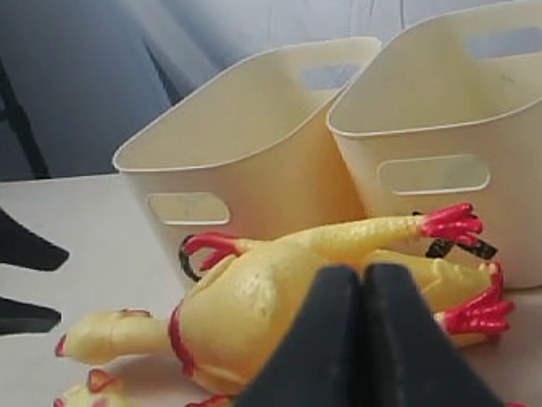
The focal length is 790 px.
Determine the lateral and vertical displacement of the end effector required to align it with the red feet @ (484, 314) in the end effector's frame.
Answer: 7.1 centimetres to the right and 19.1 centimetres down.
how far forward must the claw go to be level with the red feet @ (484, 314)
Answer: Approx. 27.9 centimetres.
